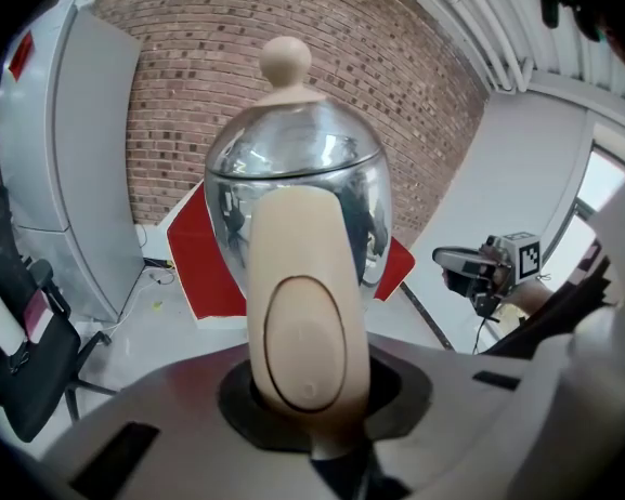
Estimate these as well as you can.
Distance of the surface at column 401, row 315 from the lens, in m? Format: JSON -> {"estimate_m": 1.46}
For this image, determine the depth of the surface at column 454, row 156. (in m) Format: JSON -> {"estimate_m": 1.19}
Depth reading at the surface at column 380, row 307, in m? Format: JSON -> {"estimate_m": 1.47}
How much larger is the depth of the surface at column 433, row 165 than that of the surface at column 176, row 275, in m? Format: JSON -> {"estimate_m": 0.16}
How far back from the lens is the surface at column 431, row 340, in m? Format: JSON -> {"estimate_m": 1.29}
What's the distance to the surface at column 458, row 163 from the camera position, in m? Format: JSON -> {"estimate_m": 1.26}
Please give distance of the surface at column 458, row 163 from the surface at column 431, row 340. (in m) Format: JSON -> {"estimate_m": 1.88}
